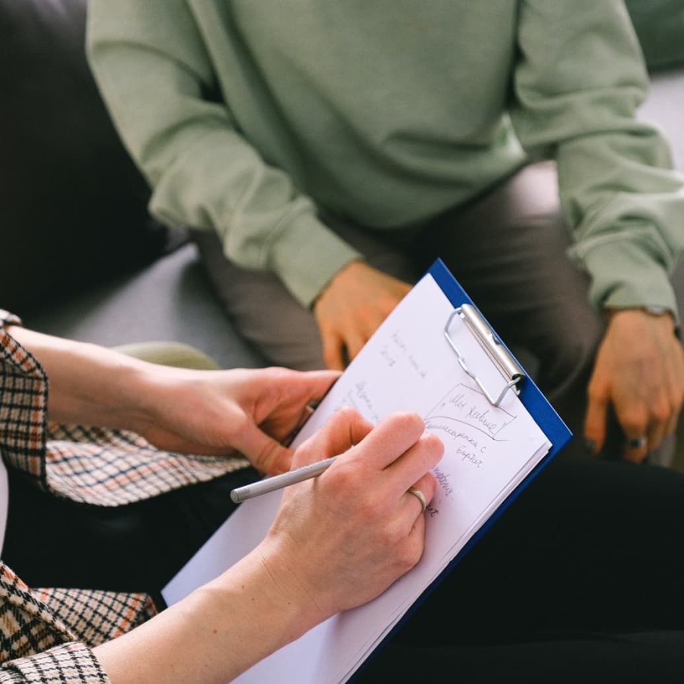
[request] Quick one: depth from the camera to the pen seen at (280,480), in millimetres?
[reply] Looks like 962 mm.
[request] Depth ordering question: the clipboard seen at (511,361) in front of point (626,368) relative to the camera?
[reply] yes
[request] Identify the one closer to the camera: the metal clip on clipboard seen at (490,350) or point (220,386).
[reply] Going with the metal clip on clipboard seen at (490,350).
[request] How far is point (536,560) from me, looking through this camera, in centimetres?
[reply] 111.2 cm or so.
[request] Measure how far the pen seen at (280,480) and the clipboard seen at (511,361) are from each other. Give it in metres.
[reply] Somewhere around 0.229 m.
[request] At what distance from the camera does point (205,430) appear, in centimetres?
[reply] The camera is 121.0 cm from point (205,430).
